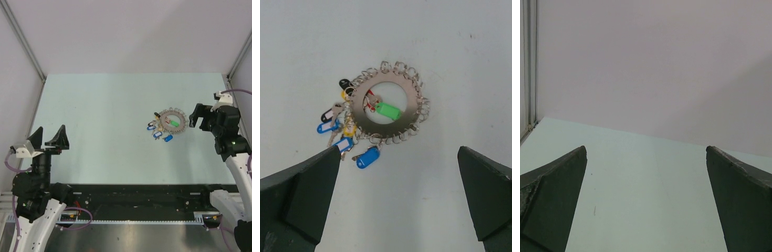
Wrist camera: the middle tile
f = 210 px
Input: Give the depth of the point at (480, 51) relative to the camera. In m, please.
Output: About 0.369 meters
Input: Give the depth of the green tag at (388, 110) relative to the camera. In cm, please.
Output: About 38.1 centimeters
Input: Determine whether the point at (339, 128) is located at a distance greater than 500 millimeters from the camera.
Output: No
